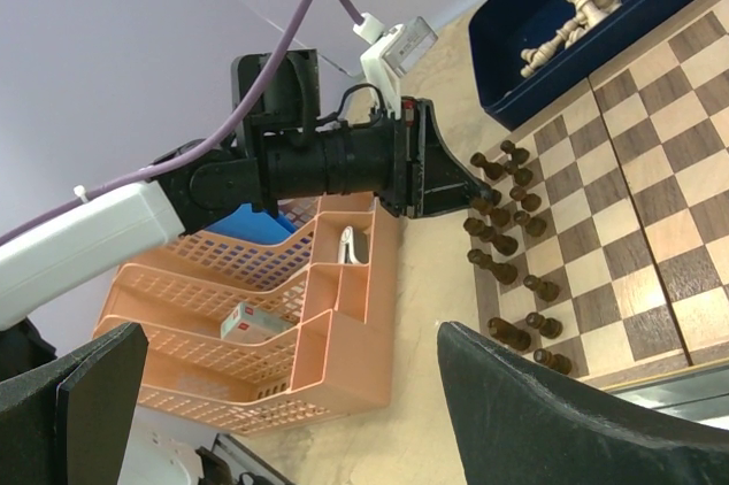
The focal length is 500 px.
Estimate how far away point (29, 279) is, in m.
0.387
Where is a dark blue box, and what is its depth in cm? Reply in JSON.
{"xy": [514, 23], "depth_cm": 57.9}
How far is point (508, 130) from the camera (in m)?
0.538
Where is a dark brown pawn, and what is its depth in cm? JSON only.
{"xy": [549, 325], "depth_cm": 36.6}
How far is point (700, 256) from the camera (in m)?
0.304
